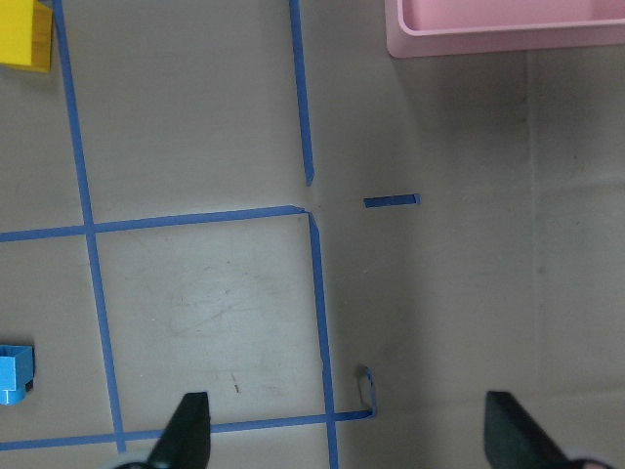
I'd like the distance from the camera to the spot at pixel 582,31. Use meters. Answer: 0.395 meters.
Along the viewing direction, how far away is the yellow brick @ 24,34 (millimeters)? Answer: 435 millimeters.
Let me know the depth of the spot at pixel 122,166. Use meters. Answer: 0.483 meters.
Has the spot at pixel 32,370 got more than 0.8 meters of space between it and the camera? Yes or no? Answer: No.
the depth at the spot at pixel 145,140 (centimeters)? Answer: 48.0 centimeters.
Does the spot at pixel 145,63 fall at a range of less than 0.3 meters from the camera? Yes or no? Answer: No.
